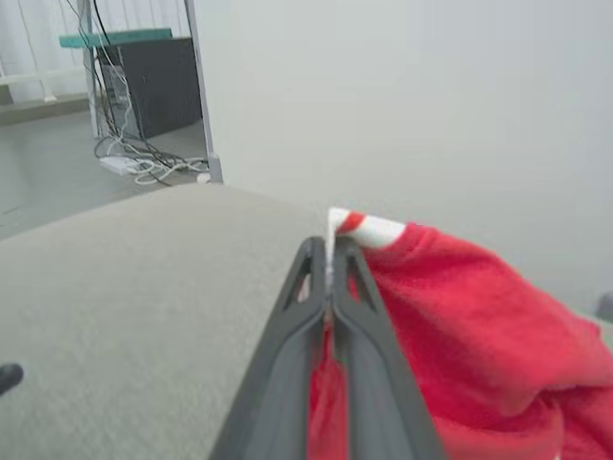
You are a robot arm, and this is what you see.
Which is farther from the spot the photo was taken from, the point at <377, 197> or the point at <404, 38>?
(A) the point at <377, 197>
(B) the point at <404, 38>
A
What's the camera depth reading for the point at <217, 307>?
(A) 23 inches
(B) 13 inches
(C) 40 inches
B
please estimate depth for the point at <243, 184>
(A) 70 inches
(B) 42 inches
(C) 25 inches
(D) 117 inches
B
What's the z-distance of the point at <24, 71> from the camera?
(A) 88 inches
(B) 179 inches
(C) 44 inches
(D) 363 inches
A
Assess if the point at <254, 157> is at a larger distance from the camera than the point at <73, 269>.
(A) Yes
(B) No
A
